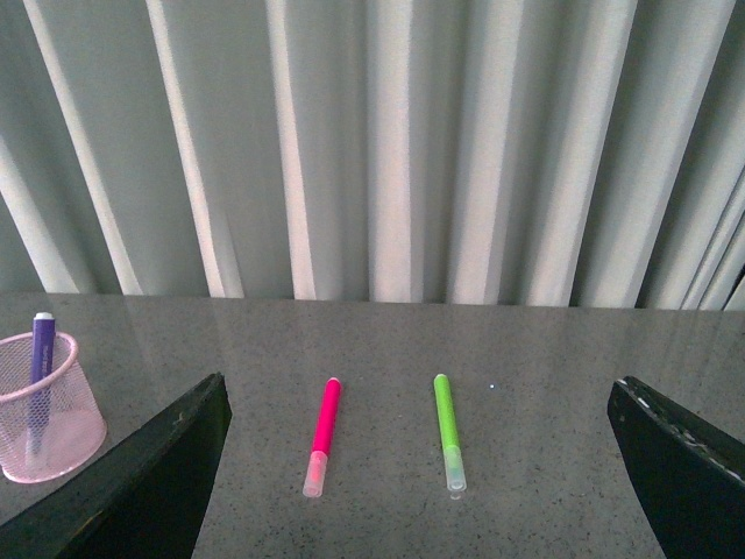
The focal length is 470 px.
<question>What's the along-axis gap between the gripper tips and the pink pen at (x=327, y=418), in millimeters? Digits only.</question>
<answer>243</answer>
<question>What's the along-axis gap between the gripper tips and the purple pen at (x=42, y=338), in millimeters? Digits only.</question>
<answer>245</answer>
<question>gripper to the purple pen at (x=42, y=338): go left or go right?</question>
<answer>left</answer>
<question>Horizontal alignment with the pink pen at (x=327, y=418) requires moving which way, left or right?</question>
<answer>left</answer>
